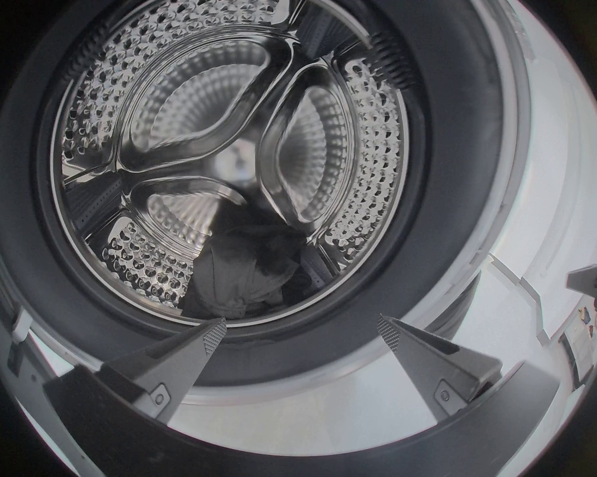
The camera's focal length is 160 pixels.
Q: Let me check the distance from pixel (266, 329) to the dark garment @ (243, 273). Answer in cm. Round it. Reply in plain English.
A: My estimate is 8 cm.
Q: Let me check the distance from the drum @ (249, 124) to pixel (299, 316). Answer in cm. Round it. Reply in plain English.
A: My estimate is 30 cm.
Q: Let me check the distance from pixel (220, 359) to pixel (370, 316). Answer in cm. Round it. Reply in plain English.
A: My estimate is 16 cm.
